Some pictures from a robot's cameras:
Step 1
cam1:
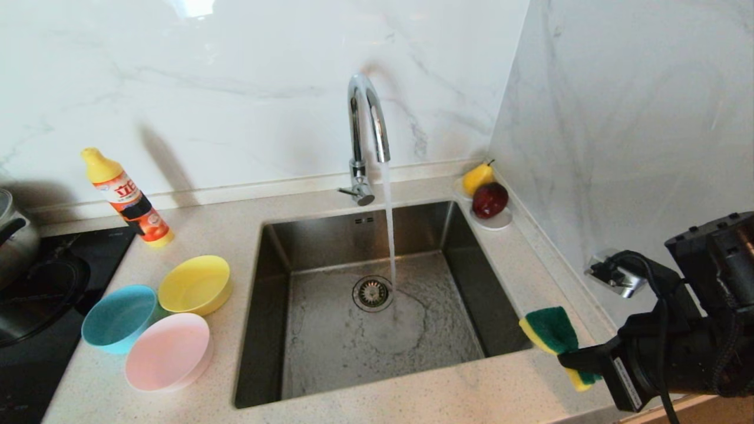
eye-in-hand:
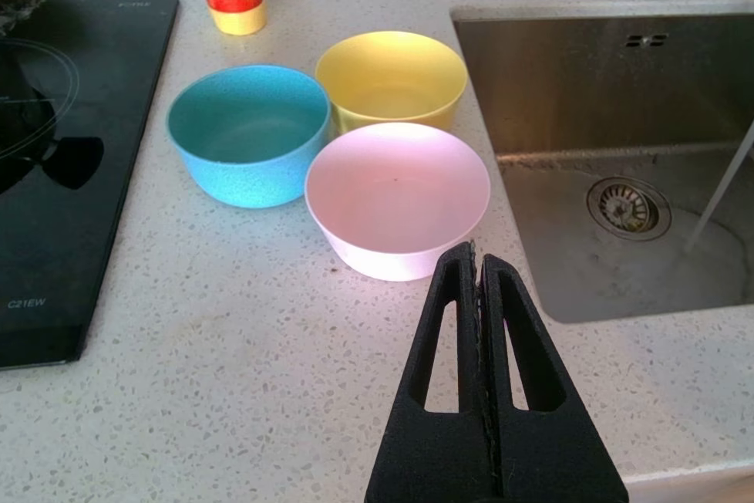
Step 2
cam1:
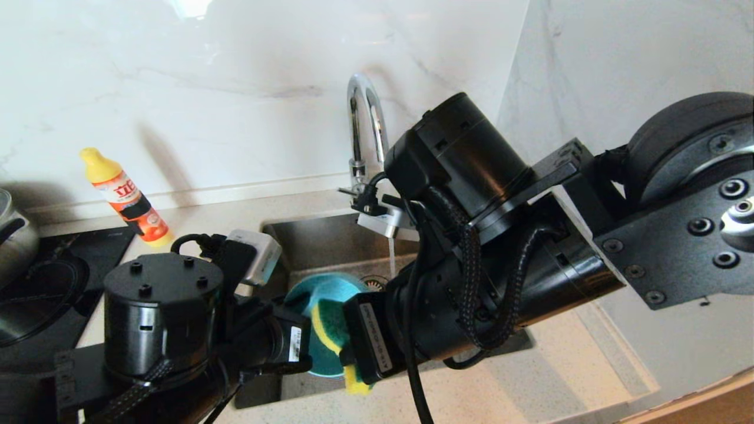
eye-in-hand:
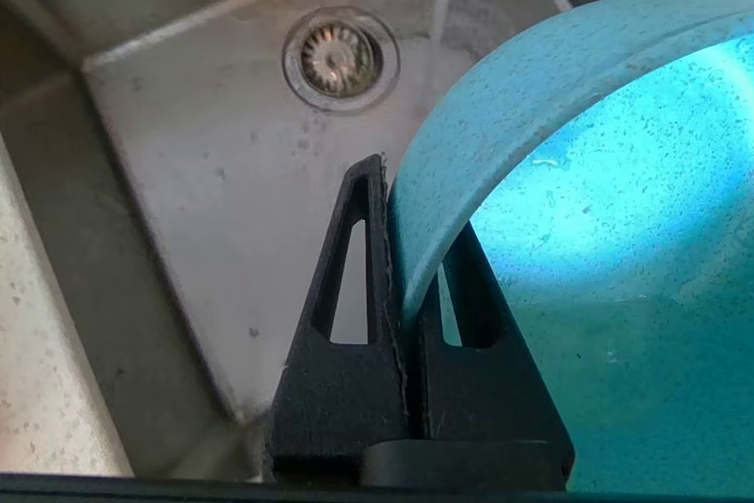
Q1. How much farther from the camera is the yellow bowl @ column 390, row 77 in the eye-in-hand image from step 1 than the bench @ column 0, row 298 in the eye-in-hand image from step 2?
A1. 167 millimetres

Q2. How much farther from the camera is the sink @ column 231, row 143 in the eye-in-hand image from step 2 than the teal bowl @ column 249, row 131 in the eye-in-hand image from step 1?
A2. 145 millimetres

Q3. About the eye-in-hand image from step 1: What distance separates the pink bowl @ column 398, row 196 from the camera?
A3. about 373 millimetres

